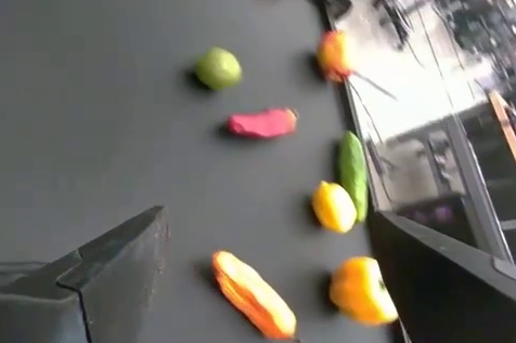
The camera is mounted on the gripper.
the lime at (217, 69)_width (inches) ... 2.0
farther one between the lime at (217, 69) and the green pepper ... green pepper
